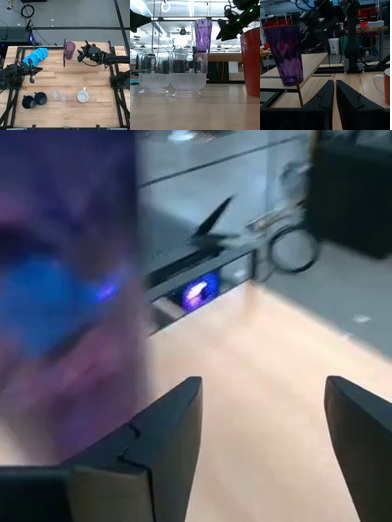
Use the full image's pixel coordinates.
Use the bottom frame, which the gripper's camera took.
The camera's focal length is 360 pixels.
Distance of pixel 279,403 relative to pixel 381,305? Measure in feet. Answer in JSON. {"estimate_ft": 5.9}
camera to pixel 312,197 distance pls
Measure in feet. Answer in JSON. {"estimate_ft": 7.0}
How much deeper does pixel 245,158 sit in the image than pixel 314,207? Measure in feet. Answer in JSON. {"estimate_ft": 3.4}
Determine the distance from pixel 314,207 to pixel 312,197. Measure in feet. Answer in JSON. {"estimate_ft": 0.2}
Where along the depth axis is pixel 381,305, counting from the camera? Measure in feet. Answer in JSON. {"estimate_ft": 5.8}
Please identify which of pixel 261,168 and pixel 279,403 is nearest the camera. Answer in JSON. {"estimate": "pixel 279,403"}
